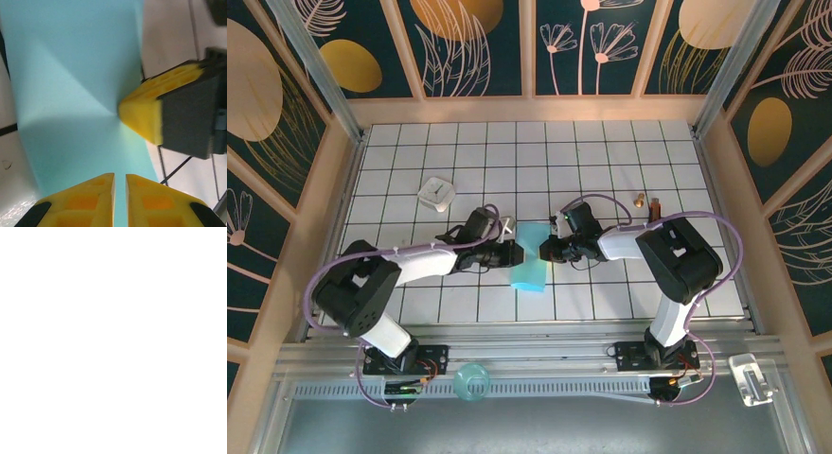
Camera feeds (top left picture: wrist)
Which has the larger distance to the camera, the surface at (177, 133) or the surface at (113, 129)? the surface at (113, 129)
Which has the larger distance to the camera, the surface at (66, 194) or the paper near (71, 76)? the paper near (71, 76)
Which has the larger distance to the camera, the surface at (121, 38) or the surface at (212, 65)? the surface at (121, 38)
Which has the larger distance to the camera, the surface at (3, 106) or the surface at (98, 50)? the surface at (98, 50)
Estimate the distance that separates the surface at (98, 50) and the paper near (71, 76). ~3 centimetres
Distance between the surface at (66, 194) and the surface at (121, 38) please ~12 centimetres
